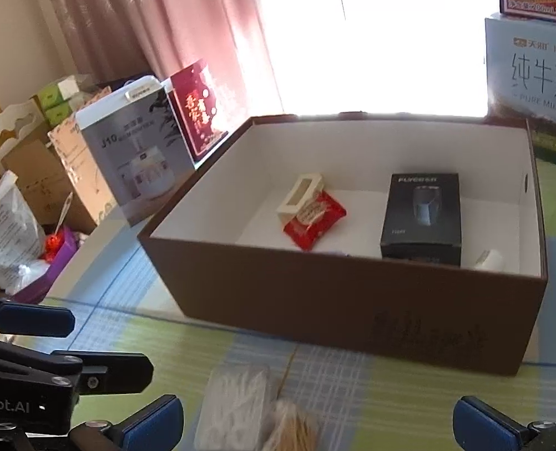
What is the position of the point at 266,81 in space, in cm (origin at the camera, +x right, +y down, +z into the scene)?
(-5.3, -56.8, 156.5)

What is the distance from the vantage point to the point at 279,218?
0.512 metres

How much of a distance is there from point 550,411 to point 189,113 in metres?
0.671

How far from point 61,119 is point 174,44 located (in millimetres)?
544

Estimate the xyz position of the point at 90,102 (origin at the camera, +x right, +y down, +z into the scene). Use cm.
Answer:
(-64.9, -44.7, 130.2)

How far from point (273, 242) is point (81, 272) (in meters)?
0.304

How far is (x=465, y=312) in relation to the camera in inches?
10.32

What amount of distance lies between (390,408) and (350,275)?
11.9 cm

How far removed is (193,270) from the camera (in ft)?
1.206

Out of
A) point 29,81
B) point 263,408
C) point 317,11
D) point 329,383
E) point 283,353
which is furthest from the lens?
point 29,81

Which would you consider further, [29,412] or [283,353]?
[283,353]

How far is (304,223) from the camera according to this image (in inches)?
18.76

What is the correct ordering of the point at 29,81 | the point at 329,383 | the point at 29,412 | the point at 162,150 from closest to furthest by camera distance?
the point at 29,412, the point at 329,383, the point at 162,150, the point at 29,81

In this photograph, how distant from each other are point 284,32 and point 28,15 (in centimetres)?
137.0

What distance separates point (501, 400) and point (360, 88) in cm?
162.0

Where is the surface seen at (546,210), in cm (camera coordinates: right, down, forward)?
(32.1, -3.1, 42.8)

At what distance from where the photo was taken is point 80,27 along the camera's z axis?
5.549 ft

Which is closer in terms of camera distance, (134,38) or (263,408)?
(263,408)

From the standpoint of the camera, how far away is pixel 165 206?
409mm

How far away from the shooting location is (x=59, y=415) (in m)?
0.111

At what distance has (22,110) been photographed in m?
1.400

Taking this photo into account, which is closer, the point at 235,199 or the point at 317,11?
the point at 235,199

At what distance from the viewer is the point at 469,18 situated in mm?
1374
